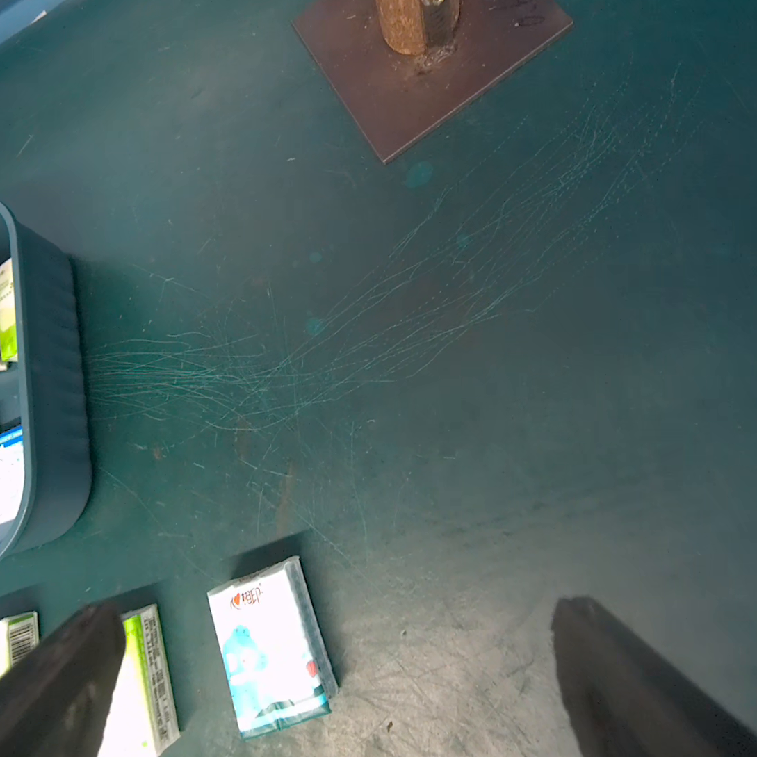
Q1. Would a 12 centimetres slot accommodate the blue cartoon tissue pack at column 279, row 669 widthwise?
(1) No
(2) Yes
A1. 2

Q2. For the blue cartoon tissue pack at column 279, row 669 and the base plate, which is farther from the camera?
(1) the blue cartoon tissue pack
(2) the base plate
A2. 2

